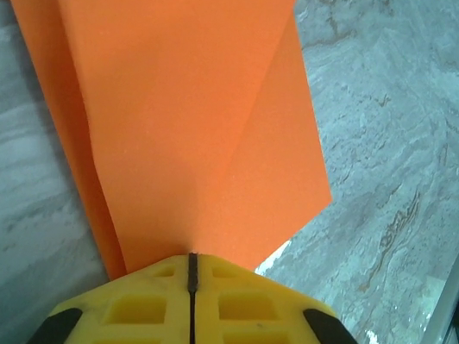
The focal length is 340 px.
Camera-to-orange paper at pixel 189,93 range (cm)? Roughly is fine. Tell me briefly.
Maybe 9 cm.

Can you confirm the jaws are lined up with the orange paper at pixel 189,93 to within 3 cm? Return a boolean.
false

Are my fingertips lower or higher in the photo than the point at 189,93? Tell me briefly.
The fingertips are lower in the photo.

